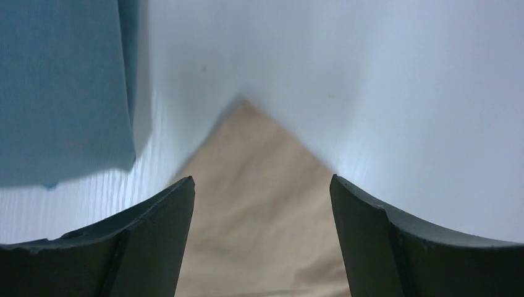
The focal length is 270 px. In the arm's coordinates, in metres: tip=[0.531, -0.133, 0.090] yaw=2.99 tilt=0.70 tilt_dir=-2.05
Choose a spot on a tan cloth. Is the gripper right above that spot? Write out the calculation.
Tan cloth: at (262, 247)
Where the gripper would land: (240, 154)
Gap right in the picture ≈ 0.019 m
Gap up in the picture ≈ -0.089 m
Picture right, in the arm's axes = (cos(yaw), sin(yaw)) = (cos(2.99), sin(2.99)) = (-0.989, 0.151)
Picture up, in the arm's axes = (-sin(yaw), cos(yaw)) = (-0.151, -0.989)
Move = gap right × picture right + gap up × picture up = 0.019 × (-0.989, 0.151) + (-0.089) × (-0.151, -0.989) = (-0.005, 0.091) m
Goal = tip + move = (0.531, -0.133) + (-0.005, 0.091) = (0.526, -0.042) m
Distance to move = √((-0.005)² + 0.091²) = 0.091 m
Lined up (within 0.02 m)? 0.091 ≥ 0.02, so no
